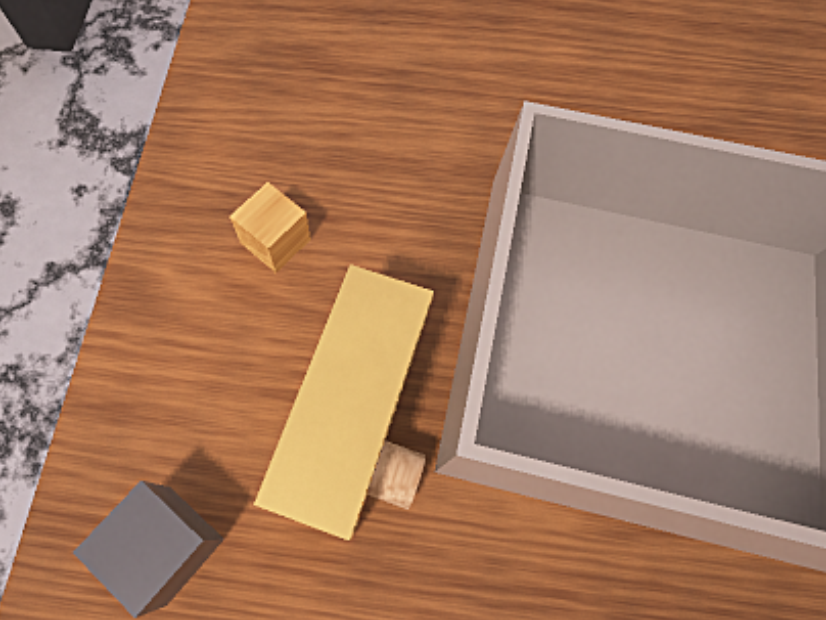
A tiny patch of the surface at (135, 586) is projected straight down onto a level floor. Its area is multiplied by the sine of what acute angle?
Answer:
90°
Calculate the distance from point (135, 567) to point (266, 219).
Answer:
0.20 meters
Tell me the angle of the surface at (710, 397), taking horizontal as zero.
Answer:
0°
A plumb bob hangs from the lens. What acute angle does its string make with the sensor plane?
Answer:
67°
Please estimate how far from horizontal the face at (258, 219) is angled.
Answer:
1°
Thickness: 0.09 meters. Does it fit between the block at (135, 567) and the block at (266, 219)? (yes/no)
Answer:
yes
